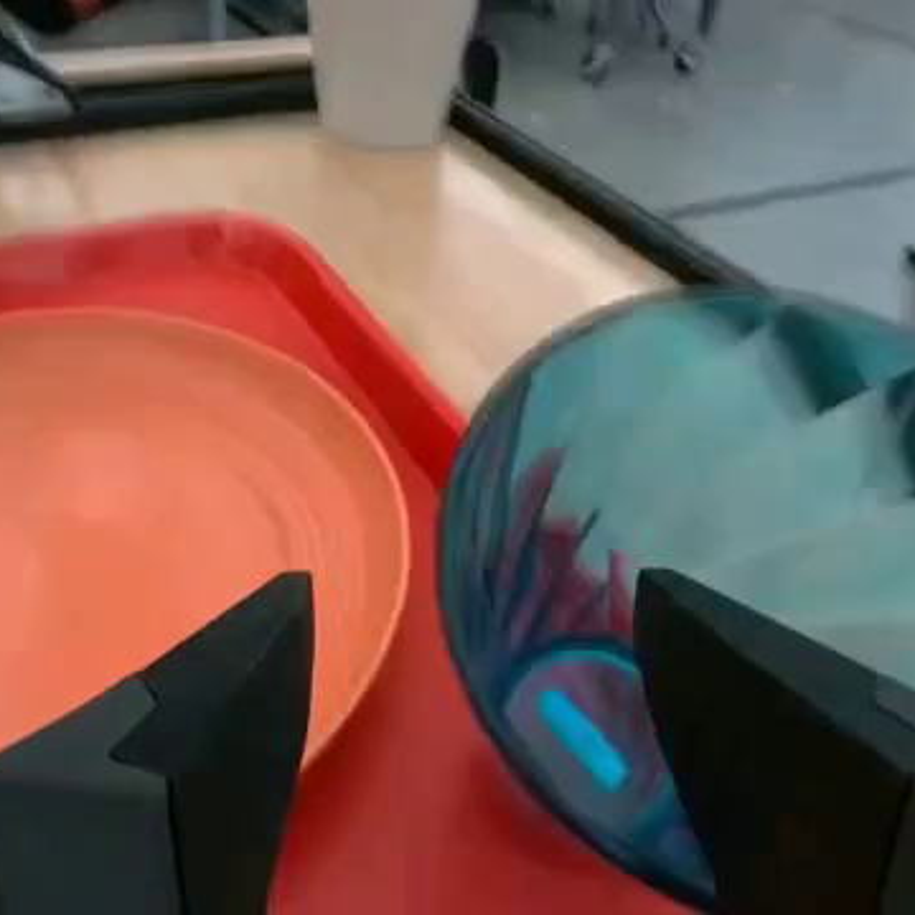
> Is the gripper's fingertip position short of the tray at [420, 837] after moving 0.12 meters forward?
No
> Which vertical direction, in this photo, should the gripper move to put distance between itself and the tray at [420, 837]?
Up
